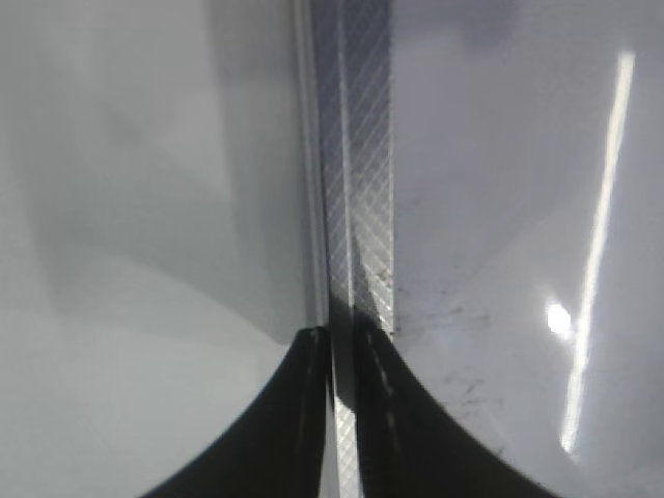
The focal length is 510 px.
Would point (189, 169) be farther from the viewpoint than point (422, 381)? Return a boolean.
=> False
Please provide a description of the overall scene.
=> A close, somewhat blurry view shows two dark, tapered gripper tips meeting near a vertical band with a diagonal crosshatched texture. Pale grey surfaces lie on either side, with soft shadows on the left. On the right, there are bright reflections and some dark smudges.
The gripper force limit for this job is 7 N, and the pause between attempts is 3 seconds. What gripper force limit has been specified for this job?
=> 7 N
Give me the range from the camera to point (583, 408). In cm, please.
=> 15.3
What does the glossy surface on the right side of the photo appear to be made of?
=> Possibly metal or glossy plastic.
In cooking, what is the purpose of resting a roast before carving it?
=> It helps the meat retain its juices.
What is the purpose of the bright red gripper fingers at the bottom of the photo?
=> The gripper fingers are black, not red.
